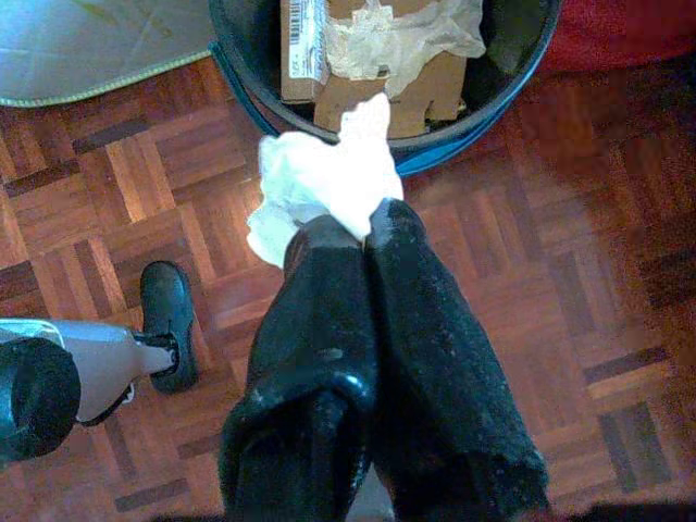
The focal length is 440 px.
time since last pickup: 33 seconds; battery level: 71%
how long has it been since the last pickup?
it's been 33 seconds since the last pickup.

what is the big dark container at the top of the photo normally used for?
holding rubbish

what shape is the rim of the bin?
round, like a circle

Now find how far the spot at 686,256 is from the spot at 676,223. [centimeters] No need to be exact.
About 5 centimetres.

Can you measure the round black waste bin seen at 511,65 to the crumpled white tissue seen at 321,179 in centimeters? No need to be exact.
About 38 centimetres.

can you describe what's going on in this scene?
two black gripper fingers are holding a crumpled white tissue next to a dark bin with cardboard and other waste in it. the floor is brown wooden parquet, and there's a pale leg-like object with a dark foot on the left. something red shows in the top right corner.

